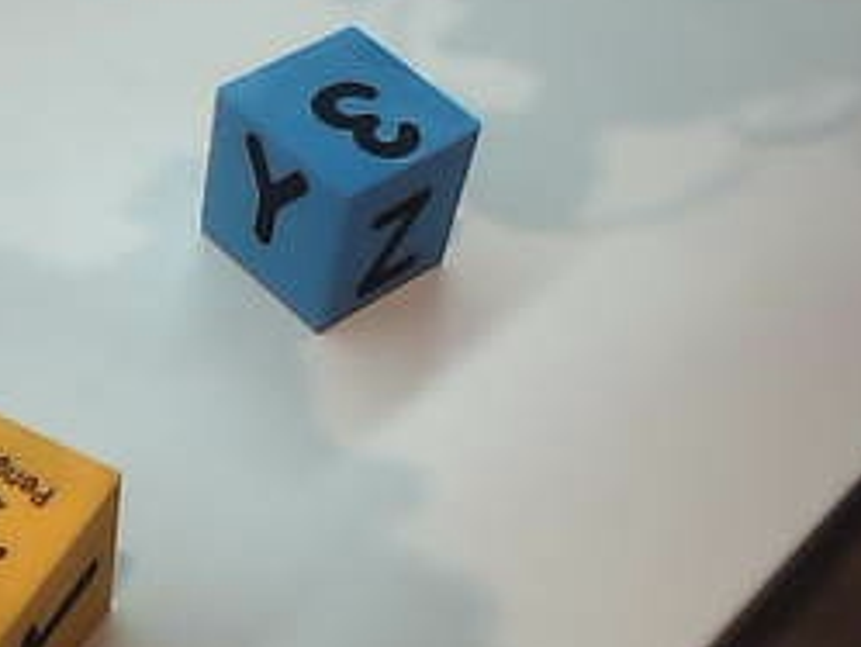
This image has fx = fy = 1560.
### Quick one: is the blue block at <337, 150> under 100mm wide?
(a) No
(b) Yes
b

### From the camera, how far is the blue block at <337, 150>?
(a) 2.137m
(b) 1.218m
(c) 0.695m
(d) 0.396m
d

